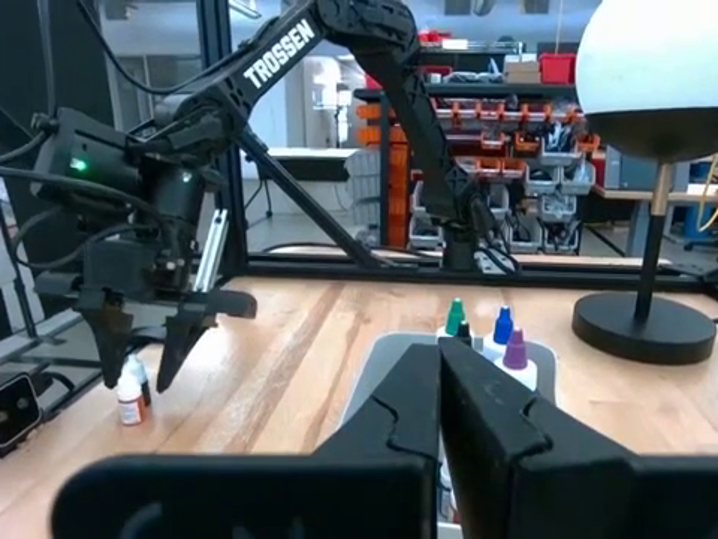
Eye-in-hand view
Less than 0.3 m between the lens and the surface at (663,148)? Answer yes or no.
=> no
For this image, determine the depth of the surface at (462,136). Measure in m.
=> 2.28 m from the camera.
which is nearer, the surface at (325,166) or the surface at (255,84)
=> It's the surface at (255,84).
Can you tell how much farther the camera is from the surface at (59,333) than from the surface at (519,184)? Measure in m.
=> 0.43 m more distance.
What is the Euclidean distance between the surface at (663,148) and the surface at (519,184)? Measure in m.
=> Close to 1.83 m.
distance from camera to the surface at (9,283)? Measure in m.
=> 2.46 m or so.
